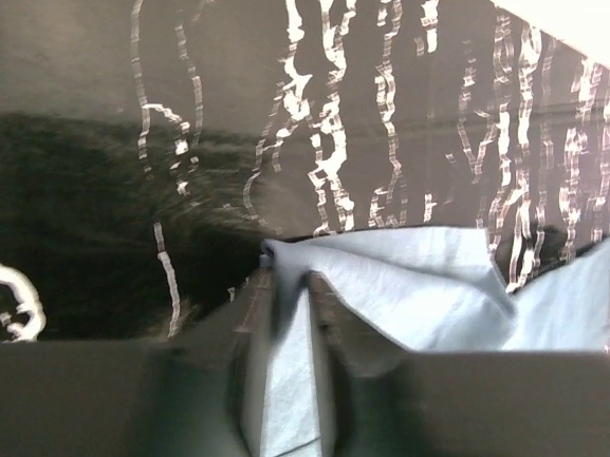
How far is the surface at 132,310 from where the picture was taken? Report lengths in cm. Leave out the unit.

13.4

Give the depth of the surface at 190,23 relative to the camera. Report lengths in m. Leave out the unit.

0.137

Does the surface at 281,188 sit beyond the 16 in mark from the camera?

nope

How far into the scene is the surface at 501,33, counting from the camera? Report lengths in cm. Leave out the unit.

27.8

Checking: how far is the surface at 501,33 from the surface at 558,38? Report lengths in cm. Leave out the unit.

10.3

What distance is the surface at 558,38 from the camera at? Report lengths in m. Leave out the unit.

0.342

